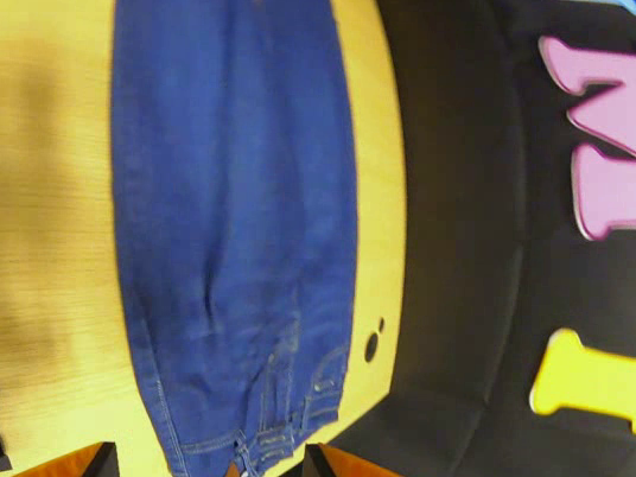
From the viewpoint, the spot at x=296, y=261 is farther than the spot at x=16, y=75 by approximately 22.8 centimetres.
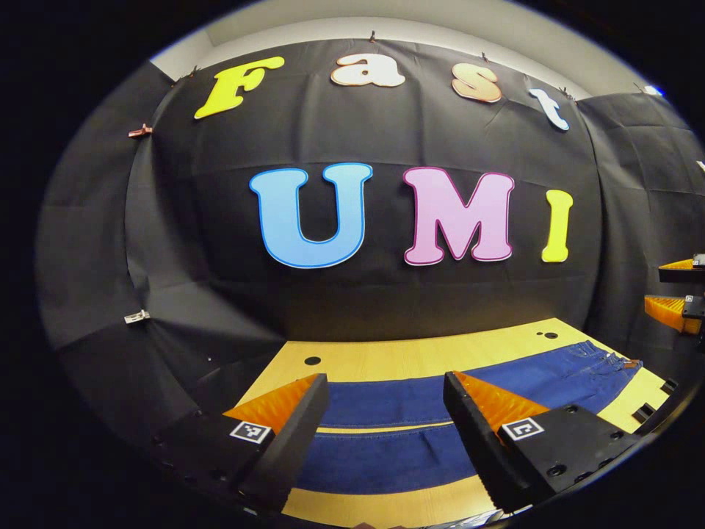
From the viewpoint, the tabletop located at x=414, y=356 is farther than the jeans located at x=414, y=400 by approximately 17.5 centimetres.
